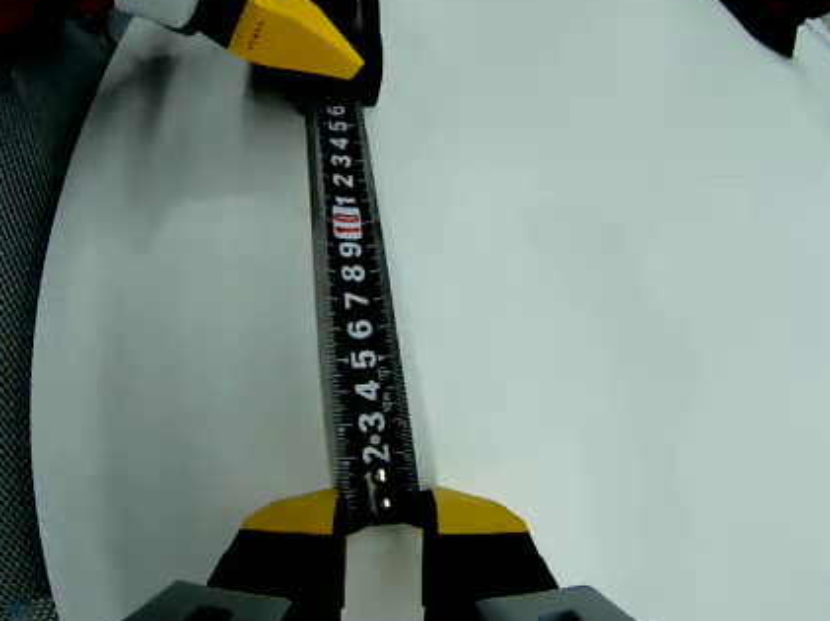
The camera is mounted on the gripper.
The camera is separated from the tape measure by 12 cm.
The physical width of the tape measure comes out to 2 cm.
